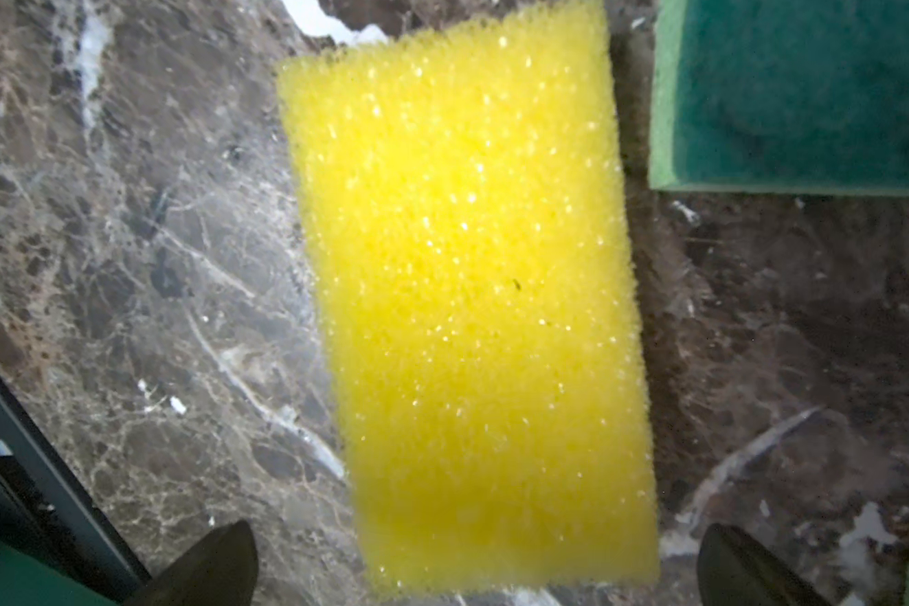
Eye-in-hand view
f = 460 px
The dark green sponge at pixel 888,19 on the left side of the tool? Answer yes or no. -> No
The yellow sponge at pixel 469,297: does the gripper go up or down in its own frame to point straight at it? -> up
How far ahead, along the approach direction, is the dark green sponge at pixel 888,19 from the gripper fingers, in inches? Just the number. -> 1.4
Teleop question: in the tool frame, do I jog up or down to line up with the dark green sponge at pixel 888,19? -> up
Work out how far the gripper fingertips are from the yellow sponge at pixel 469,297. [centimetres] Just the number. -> 4.9
